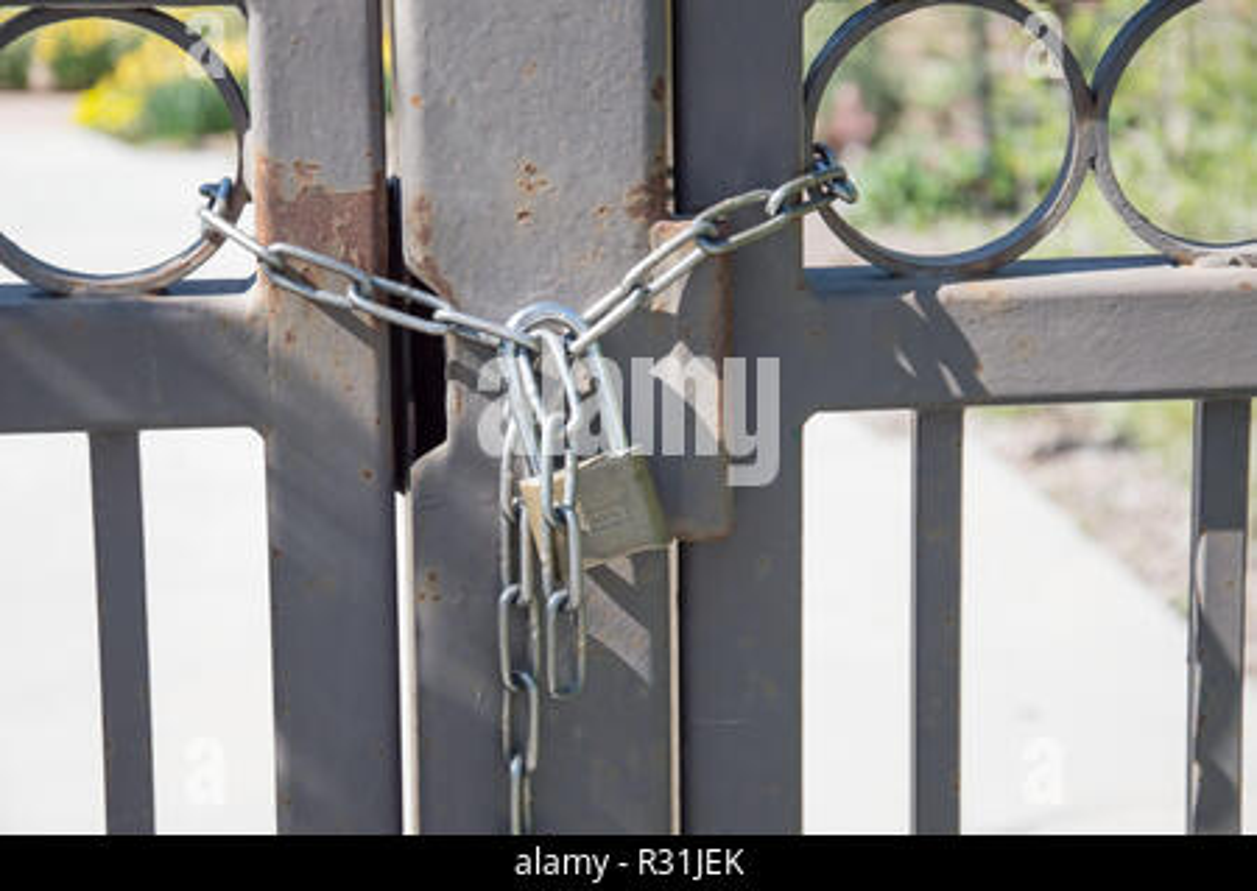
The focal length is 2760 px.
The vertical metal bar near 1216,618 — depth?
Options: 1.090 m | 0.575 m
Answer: 1.090 m
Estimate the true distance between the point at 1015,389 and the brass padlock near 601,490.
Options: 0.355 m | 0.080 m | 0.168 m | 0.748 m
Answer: 0.168 m
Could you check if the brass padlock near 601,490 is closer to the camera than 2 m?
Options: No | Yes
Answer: Yes
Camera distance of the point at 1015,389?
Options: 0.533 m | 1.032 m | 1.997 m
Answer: 1.032 m
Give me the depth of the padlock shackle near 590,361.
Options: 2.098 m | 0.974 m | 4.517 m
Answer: 0.974 m
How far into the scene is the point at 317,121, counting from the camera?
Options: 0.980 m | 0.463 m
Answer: 0.980 m
